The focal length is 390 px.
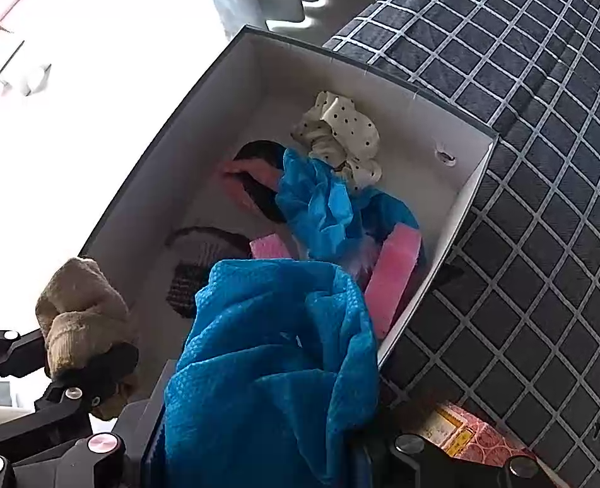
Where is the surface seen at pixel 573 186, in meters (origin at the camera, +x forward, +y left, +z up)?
(0.302, -0.262, 0.058)

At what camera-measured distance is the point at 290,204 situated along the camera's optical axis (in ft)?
0.862

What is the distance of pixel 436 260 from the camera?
0.743ft

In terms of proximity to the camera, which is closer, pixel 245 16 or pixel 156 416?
pixel 156 416

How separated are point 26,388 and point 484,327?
112.1 centimetres

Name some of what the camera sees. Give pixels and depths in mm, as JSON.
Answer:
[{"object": "crumpled blue cloth", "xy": [271, 406], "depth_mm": 80}, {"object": "red printed packet", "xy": [461, 430], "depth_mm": 157}]

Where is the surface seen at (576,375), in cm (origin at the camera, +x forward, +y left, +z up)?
(26.4, -24.8, -10.8)

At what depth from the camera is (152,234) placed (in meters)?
0.300

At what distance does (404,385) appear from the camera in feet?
0.934

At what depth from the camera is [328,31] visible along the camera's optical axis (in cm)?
102.7

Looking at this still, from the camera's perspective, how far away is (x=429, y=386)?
0.927ft

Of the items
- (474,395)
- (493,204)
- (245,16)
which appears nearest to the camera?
(474,395)

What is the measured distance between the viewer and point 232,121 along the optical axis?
0.322 metres

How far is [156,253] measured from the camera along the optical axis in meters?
0.322

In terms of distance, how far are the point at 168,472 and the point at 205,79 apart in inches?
9.99

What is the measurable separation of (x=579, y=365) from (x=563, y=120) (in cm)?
23.5

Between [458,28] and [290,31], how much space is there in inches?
32.39

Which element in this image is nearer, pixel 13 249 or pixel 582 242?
pixel 582 242
